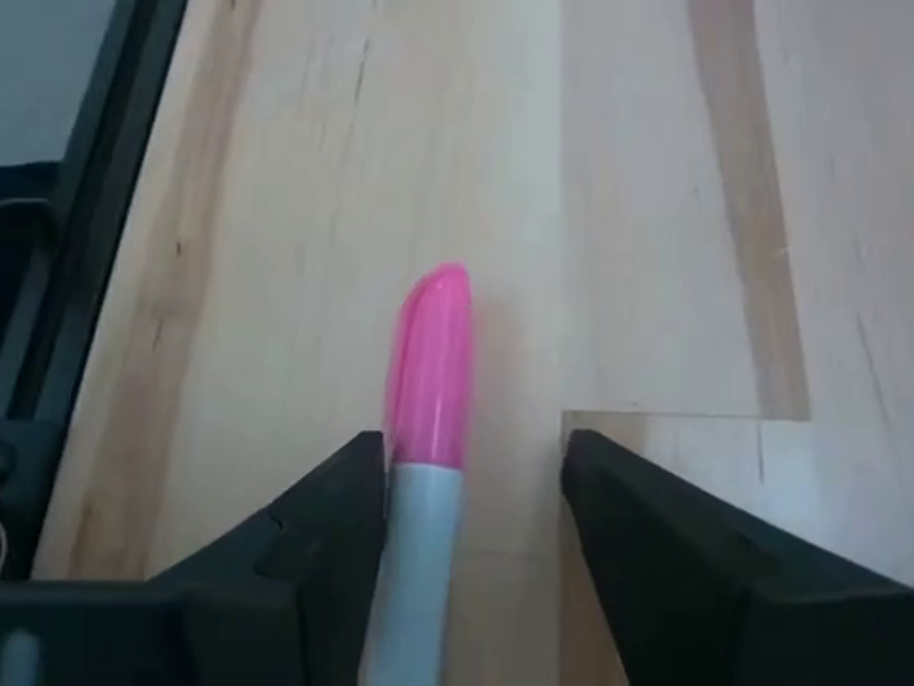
how much to move the arm left or right and up or down so it lines up with the magenta marker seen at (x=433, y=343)
Measure in meters.
left: 0.009 m, up: 0.025 m
What's the z-distance of the magenta marker from the camera in meters?
0.087 m
